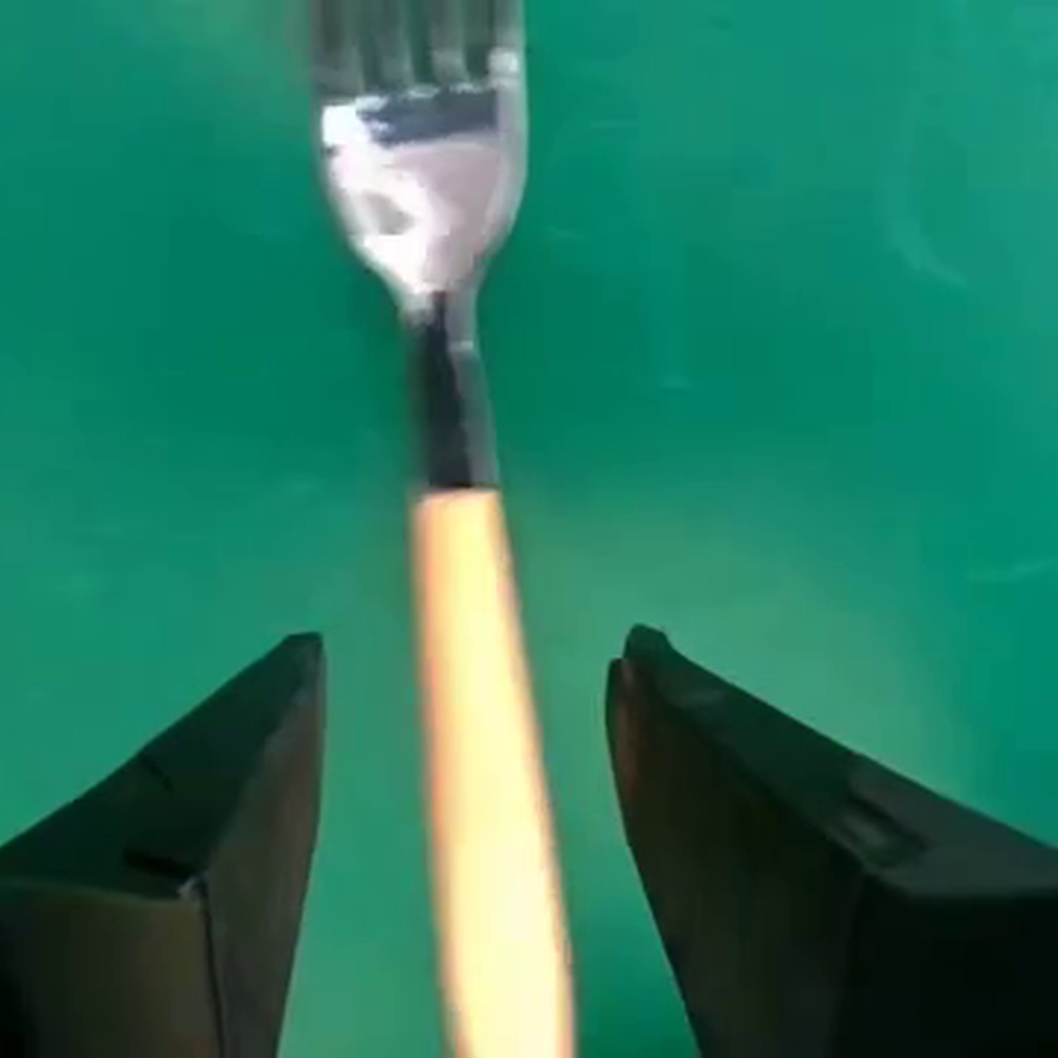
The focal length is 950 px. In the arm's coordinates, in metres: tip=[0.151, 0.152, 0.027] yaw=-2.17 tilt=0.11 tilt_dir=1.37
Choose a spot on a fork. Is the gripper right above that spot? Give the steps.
Fork: at (448, 501)
Where the gripper would land: (493, 552)
Error right in the image ≈ -0.007 m
Error up in the image ≈ 0.007 m
Image right, in the arm's axes = (cos(yaw), sin(yaw)) = (cos(-2.17), sin(-2.17)) = (-0.564, -0.826)
Image up, in the arm's axes = (-sin(yaw), cos(yaw)) = (0.826, -0.564)
Move = error right × image right + error up × image up = -0.007 × (-0.564, -0.826) + 0.007 × (0.826, -0.564) = (0.010, 0.002) m
New position = tip + move = (0.151, 0.152) + (0.010, 0.002) = (0.161, 0.154) m
Distance to move = √(0.010² + 0.002²) = 0.010 m
Lined up (within 0.02 m)? 0.010 < 0.02, so yes
